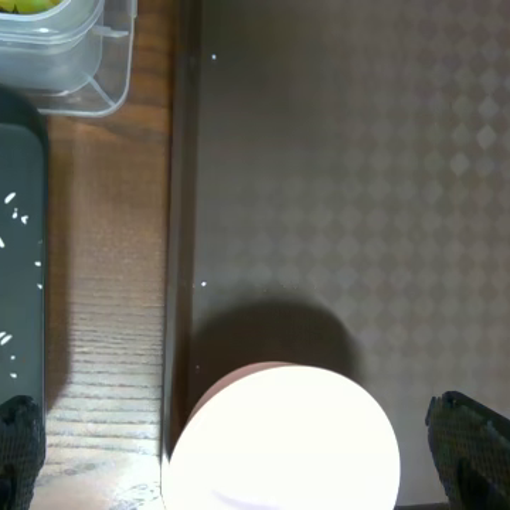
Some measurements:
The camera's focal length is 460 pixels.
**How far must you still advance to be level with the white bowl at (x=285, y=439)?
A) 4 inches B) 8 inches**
A) 4 inches

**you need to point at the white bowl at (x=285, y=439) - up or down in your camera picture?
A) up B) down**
B) down

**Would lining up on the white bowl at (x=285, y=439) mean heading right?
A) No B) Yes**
B) Yes

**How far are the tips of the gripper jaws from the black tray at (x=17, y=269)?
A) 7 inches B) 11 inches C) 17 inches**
A) 7 inches

